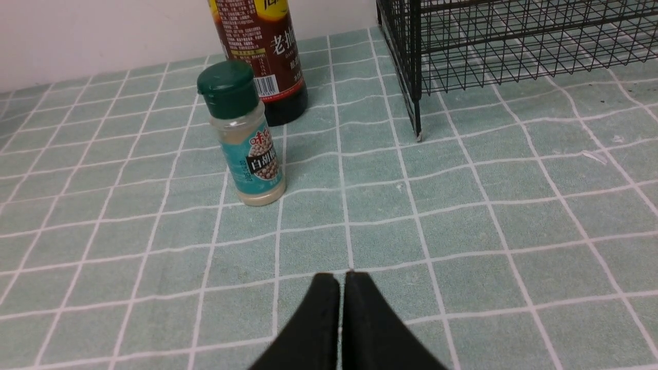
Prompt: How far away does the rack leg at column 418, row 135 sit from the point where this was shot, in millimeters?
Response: 378 mm.

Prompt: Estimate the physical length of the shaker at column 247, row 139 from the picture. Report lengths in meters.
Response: 0.106 m.

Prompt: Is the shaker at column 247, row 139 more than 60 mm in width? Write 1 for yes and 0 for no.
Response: 0

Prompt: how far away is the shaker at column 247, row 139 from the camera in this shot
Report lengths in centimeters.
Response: 31.0 cm.

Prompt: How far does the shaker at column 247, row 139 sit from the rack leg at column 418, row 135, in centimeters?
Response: 14.4 cm.

